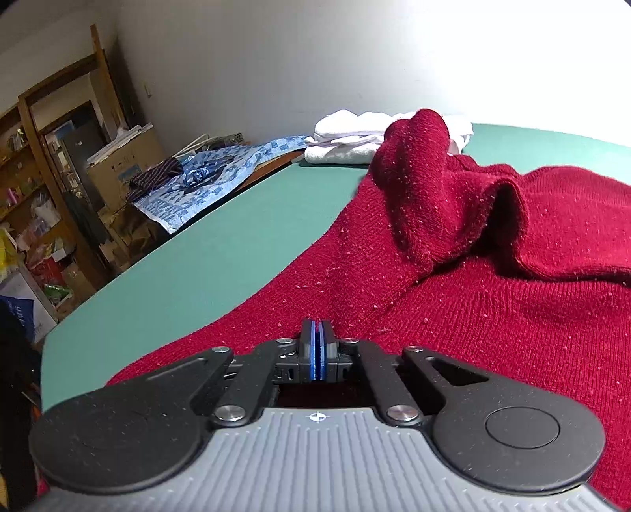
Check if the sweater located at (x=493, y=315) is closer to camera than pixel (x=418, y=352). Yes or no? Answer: No.
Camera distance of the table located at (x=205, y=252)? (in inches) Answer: 12.7 in.
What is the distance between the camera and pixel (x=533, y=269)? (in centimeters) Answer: 13.8 cm.
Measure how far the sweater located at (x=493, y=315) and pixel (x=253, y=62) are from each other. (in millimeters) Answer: 968 mm.
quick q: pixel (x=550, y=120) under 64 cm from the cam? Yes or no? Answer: Yes.
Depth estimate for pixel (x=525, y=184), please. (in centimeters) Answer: 23.5 cm.
